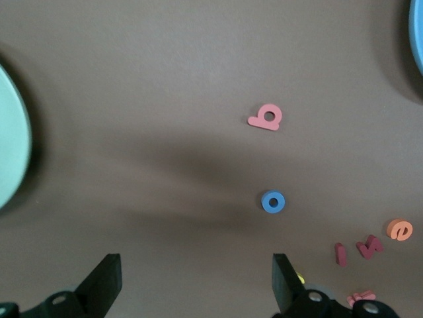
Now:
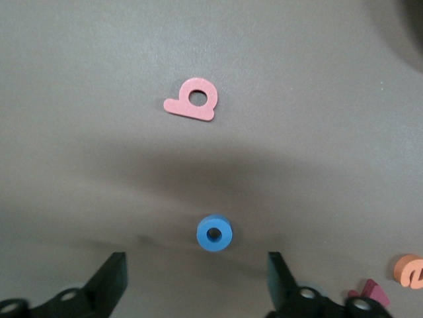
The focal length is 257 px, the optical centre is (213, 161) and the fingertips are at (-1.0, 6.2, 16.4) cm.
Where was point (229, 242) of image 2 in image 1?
[282, 207]
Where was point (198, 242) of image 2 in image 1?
[263, 207]
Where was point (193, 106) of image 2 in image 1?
[266, 121]
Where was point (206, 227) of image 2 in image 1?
[269, 197]
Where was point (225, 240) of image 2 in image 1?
[280, 206]
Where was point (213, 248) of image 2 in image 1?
[272, 211]
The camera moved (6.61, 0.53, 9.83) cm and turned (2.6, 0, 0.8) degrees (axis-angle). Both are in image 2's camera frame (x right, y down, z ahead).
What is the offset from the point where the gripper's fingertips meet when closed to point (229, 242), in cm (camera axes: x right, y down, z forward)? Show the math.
Same point in image 1: (282, 207)
Lens distortion: small
Corrected for the turn = (282, 207) rotated by (-2.6, 0, -0.8) degrees = (283, 218)
Parallax in x = 283 - 229 = 54 px
Pixels from centre = 283 - 213 = 70 px
Depth = (focal length · move right - pixels from centre · move ahead) / parallax = (257 · 6.61 - 70 · 9.83) / 54 = (1698.77 - 688.1) / 54 = 1010.67 / 54 = 18.7 cm
Right of the camera = (x - centre x) · depth / focal length = (229 - 213) · 18.7 / 257 = 1.2 cm
Down from the camera = (y - centre y) · depth / focal length = (242 - 161) · 18.7 / 257 = 5.9 cm
From the fingertips = (right, down, depth) - fingertips = (1.2, 5.9, 18.7) - (-1.0, 6.2, 16.4) = (2.2, -0.3, 2.3) cm
If I closed now, would that point be between the fingertips? no
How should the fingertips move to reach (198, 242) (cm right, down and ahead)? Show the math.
Same point in image 1: (263, 207)
Lens distortion: small
Corrected for the turn = (263, 207) rotated by (-2.6, 0, -0.8) degrees = (264, 218)
Parallax in x = 264 - 198 = 66 px
Pixels from centre = 264 - 213 = 51 px
Depth = (focal length · move right - pixels from centre · move ahead) / parallax = (257 · 6.61 - 51 · 9.83) / 66 = (1698.77 - 501.33) / 66 = 1197.44 / 66 = 18.1 cm
Right of the camera = (x - centre x) · depth / focal length = (198 - 213) · 18.1 / 257 = -1.1 cm
Down from the camera = (y - centre y) · depth / focal length = (242 - 161) · 18.1 / 257 = 5.7 cm
From the fingertips = (right, down, depth) - fingertips = (-1.1, 5.7, 18.1) - (-1.0, 6.2, 16.4) = (-0.1, -0.5, 1.7) cm
If I closed now, would that point be between the fingertips? no
